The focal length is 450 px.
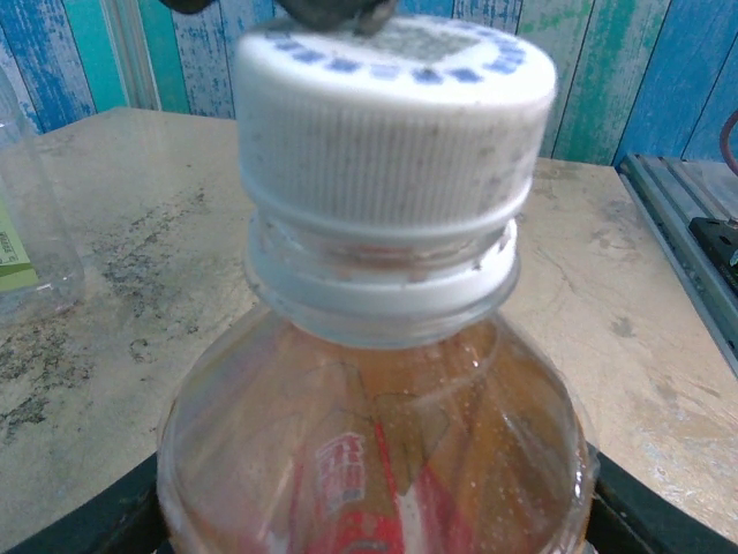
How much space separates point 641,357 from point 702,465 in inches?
2.96

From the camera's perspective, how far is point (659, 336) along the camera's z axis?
0.30 m

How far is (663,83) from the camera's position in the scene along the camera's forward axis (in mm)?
550

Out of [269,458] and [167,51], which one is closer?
[269,458]

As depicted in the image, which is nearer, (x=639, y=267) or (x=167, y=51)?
(x=639, y=267)

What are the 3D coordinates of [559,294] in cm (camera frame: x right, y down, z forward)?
(14.0, 1.3, 33.3)

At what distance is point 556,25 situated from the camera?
540 mm

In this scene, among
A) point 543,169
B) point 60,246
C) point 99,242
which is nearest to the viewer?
point 60,246

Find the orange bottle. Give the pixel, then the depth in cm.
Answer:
[369, 463], 6.3 cm

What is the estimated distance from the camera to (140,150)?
20.87 inches

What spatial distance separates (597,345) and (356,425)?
269mm

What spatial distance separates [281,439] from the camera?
2.57 inches

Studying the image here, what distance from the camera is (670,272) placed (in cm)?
36.4

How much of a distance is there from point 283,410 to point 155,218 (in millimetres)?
383

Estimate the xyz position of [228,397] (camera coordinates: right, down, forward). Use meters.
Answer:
(-0.023, 0.019, 0.072)

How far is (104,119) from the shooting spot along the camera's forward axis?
621 millimetres

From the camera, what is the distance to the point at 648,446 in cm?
22.8

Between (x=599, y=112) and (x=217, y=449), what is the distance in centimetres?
65.5
